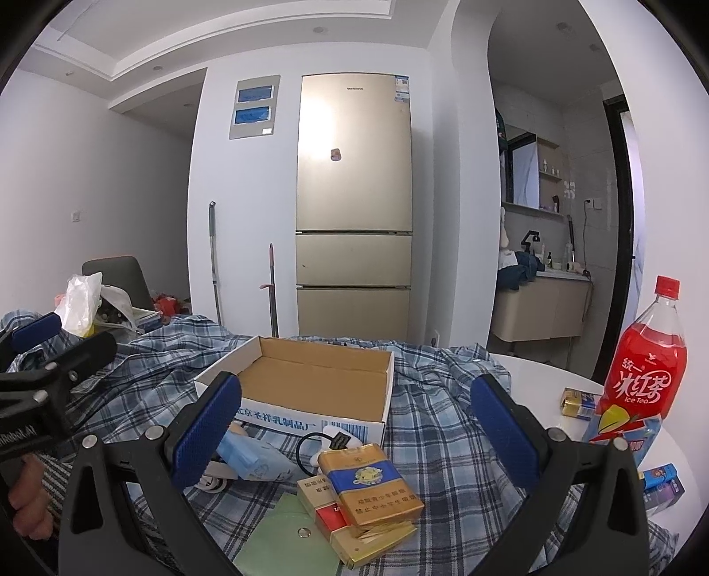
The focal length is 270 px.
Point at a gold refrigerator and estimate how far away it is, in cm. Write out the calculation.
Location: (353, 207)
Endpoints: (296, 205), (411, 207)
Size in pixels = sqrt((411 - 296)^2 + (207 - 205)^2) = 115 px
True size: about 51.1 cm
Depth = focal length * true size / size in pixels = 270 * 51.1 / 115 = 120.0 cm
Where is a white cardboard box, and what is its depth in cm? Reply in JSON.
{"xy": [299, 387], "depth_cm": 37.8}
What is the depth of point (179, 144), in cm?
271.7
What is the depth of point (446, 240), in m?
1.441
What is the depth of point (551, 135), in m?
1.460
